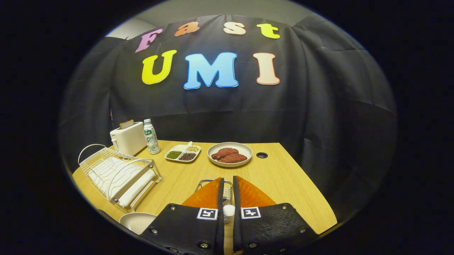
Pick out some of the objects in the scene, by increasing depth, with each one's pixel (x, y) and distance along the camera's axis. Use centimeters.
- white bottle: [149, 132]; 47.4 cm
- brown meat piece: [231, 158]; 48.0 cm
- brown meat piece: [222, 153]; 53.0 cm
- white plate: [243, 149]; 57.0 cm
- yellow letter U: [148, 77]; 61.3 cm
- blue letter M: [223, 64]; 64.5 cm

